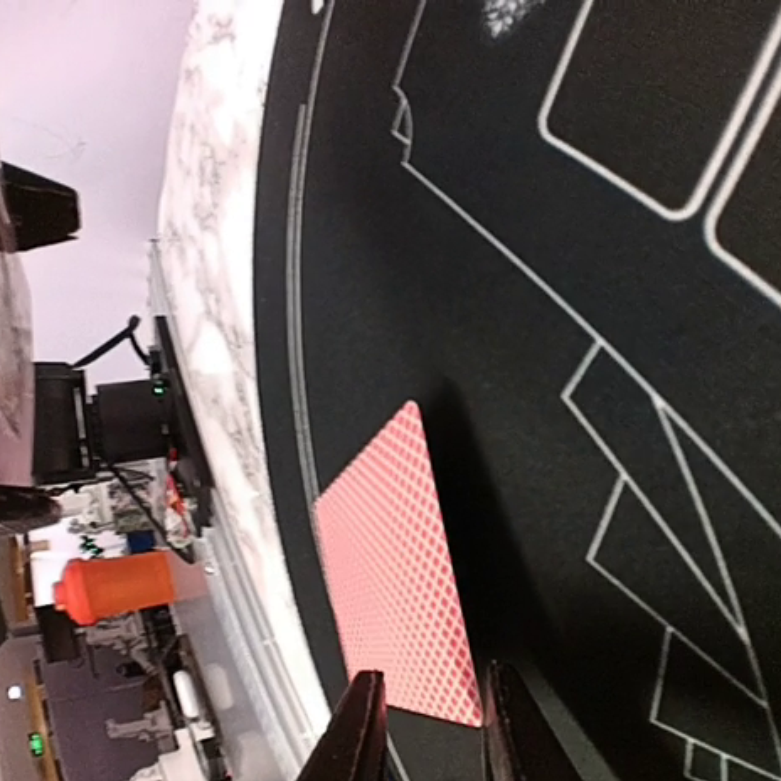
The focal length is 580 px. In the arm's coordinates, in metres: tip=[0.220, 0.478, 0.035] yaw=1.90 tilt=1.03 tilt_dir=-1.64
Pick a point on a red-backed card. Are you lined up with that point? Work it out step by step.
Red-backed card: at (387, 568)
Where the gripper would land if lowered vertically: (462, 682)
Gap right in the image ≈ -0.035 m
Gap up in the image ≈ 0.010 m
Image right, in the arm's axes = (cos(yaw), sin(yaw)) = (cos(1.90), sin(1.90)) = (-0.323, 0.946)
Image up, in the arm's axes = (-sin(yaw), cos(yaw)) = (-0.946, -0.323)
Move = gap right * image right + gap up * image up = -0.035 * (-0.323, 0.946) + 0.010 * (-0.946, -0.323) = (0.002, -0.036) m
New position = tip + move = (0.220, 0.478) + (0.002, -0.036) = (0.222, 0.442) m
Length of the move = sqrt(0.002^2 + (-0.036)^2) = 0.036 m
Lined up (within 0.02 m)? 0.036 >= 0.02, so no
